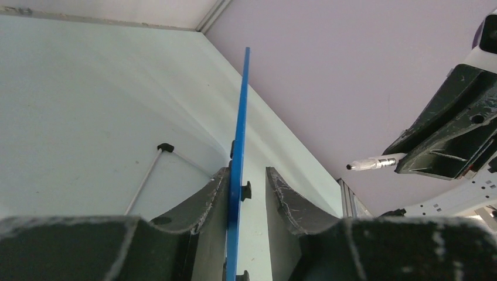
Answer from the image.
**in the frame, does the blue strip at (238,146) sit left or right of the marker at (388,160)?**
left

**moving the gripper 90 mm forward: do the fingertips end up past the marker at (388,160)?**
yes

